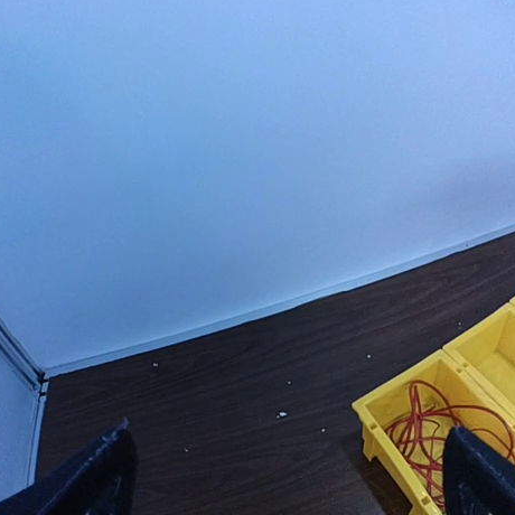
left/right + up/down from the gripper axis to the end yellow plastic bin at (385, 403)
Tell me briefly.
The gripper should go 10.1 centimeters right and 19.9 centimeters down.

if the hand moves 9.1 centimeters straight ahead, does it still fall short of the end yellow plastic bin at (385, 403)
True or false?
True.

